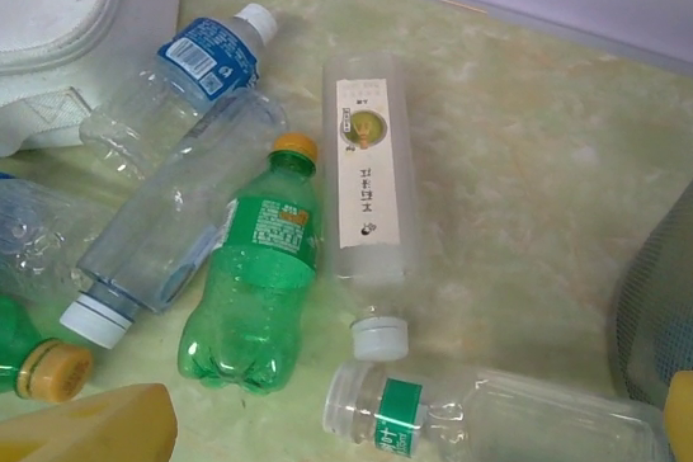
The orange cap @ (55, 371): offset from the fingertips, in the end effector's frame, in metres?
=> Using the gripper's own axes, the move from the fingertips to the orange cap @ (55, 371) is 0.185 metres left, 0.109 metres down and 0.125 metres forward.
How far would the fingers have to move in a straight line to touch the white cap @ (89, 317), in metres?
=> It's 0.247 metres.
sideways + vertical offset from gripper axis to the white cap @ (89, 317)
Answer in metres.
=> In the gripper's own frame, pointing the fingers straight at the white cap @ (89, 317) calls for a shift of 0.176 metres left and 0.092 metres down.
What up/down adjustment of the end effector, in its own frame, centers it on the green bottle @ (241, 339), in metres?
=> In gripper coordinates, the vertical correction needed to align with the green bottle @ (241, 339) is 0.092 metres down.
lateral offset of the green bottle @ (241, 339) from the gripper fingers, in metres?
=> Roughly 0.087 metres left for the green bottle @ (241, 339).
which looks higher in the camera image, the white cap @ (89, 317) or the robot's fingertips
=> The white cap @ (89, 317) is higher in the camera image.
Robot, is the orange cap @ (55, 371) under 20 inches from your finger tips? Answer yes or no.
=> yes
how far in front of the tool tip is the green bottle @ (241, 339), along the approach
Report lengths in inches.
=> It's 5.1 inches.
